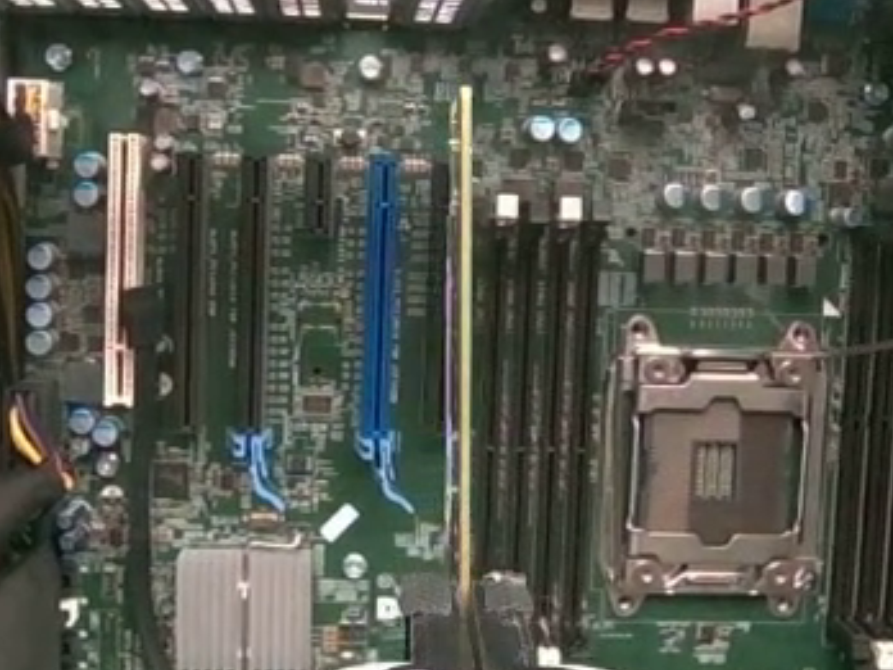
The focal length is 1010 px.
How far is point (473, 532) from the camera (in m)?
0.338
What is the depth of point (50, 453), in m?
0.289
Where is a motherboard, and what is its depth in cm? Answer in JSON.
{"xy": [699, 237], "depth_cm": 33.8}
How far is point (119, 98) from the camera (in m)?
0.325
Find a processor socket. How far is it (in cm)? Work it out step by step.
Location: (714, 458)
Edge pixels: (715, 350), (715, 594)
Span in pixels = 594 - 350 = 244 px
Physical span ≈ 8.3 cm
Depth = focal length × physical span / span in pixels = 1010 × 8.3 / 244 = 34.4 cm
